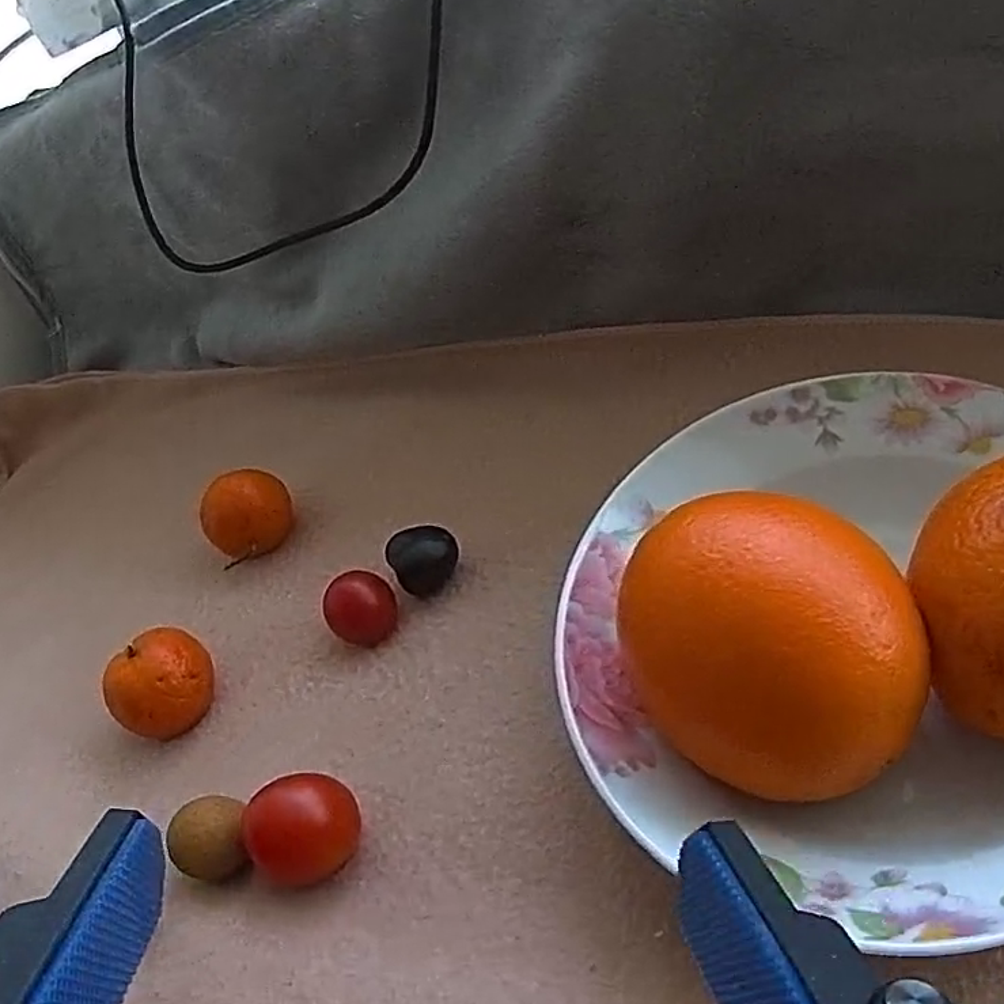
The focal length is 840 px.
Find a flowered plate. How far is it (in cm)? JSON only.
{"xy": [977, 845], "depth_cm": 14.8}
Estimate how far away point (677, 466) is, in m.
0.243
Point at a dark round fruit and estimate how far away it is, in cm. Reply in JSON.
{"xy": [425, 552], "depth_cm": 28.0}
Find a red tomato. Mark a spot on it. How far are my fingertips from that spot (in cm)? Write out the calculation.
Where the fingertips would meet: at (419, 839), depth ≈ 12.9 cm
Red tomato: at (298, 828), depth ≈ 21.7 cm
Forward = object depth - fingertip depth = 21.7 - 12.9 = 8.8 cm
Right of the fingertips ≈ -3.2 cm
Down from the fingertips ≈ 2.2 cm
Straight-line distance = √(forward² + right² + down²) = √(8.8² + (-3.2)² + 2.2²) = 9.6 cm
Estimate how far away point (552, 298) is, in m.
0.316
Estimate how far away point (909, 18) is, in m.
0.174
